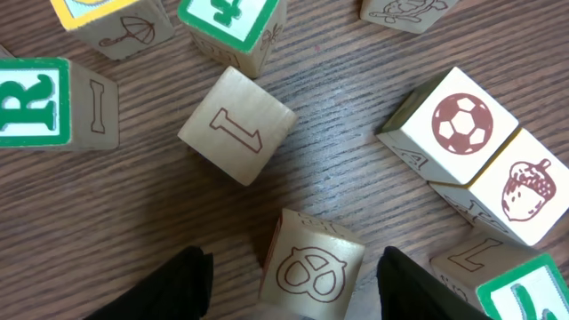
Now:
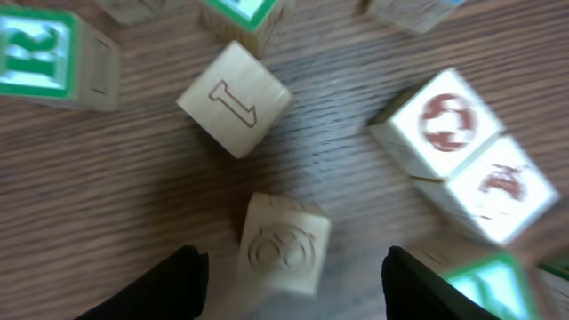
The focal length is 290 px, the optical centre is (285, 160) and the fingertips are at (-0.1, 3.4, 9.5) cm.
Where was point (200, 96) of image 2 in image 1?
[201, 126]
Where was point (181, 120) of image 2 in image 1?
[184, 150]
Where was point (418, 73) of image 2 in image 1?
[422, 73]
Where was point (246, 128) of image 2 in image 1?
[252, 154]
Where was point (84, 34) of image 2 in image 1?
[78, 77]
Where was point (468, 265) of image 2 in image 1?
[509, 272]
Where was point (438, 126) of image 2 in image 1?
[451, 129]
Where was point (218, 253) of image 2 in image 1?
[236, 283]
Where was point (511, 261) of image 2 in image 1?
[552, 264]
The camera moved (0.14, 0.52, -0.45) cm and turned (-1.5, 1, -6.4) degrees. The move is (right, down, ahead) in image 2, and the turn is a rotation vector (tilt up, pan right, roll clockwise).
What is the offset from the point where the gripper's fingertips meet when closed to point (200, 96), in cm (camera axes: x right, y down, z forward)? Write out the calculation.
Match in image 1: (201, 126)
Lens distortion: small
With the camera's turn undone = (201, 126) rotated by (1.5, -1, 6.4) degrees = (200, 109)
Shift in y = 109 − 96 = 13 px
Pixels from centre = 109 − 160 = -51 px
Depth = (focal length × move down − pixels from centre × move ahead) / shift = (290 × 0.52 − (-51) × (-0.45)) / 13 = (150.8 − 22.95) / 13 = 127.85 / 13 = 9.8 cm
Right of the camera = (x − centre x) × depth / focal length = (200 − 285) × 9.8 / 290 = -2.9 cm
Down from the camera = (y − centre y) × depth / focal length = (96 − 160) × 9.8 / 290 = -2.2 cm
From the fingertips = (right, down, depth) − fingertips = (-2.9, -2.2, 9.8) − (-0.1, 3.4, 9.5) = (-2.8, -5.6, 0.3) cm
Between the fingers? no
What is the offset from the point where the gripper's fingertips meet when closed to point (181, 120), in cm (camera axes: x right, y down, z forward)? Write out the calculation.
Match in image 1: (184, 150)
Lens distortion: small
With the camera's turn undone = (184, 150) rotated by (1.5, -1, 6.4) degrees = (180, 131)
Shift in y = 131 − 120 = 11 px
Pixels from centre = 131 − 160 = -29 px
Depth = (focal length × move down − pixels from centre × move ahead) / shift = (290 × 0.52 − (-29) × (-0.45)) / 11 = (150.8 − 13.05) / 11 = 137.75 / 11 = 12.5 cm
Right of the camera = (x − centre x) × depth / focal length = (181 − 285) × 12.5 / 290 = -4.5 cm
Down from the camera = (y − centre y) × depth / focal length = (120 − 160) × 12.5 / 290 = -1.7 cm
From the fingertips = (right, down, depth) − fingertips = (-4.5, -1.7, 12.5) − (-0.1, 3.4, 9.5) = (-4.4, -5.1, 3.0) cm
Between the fingers? no
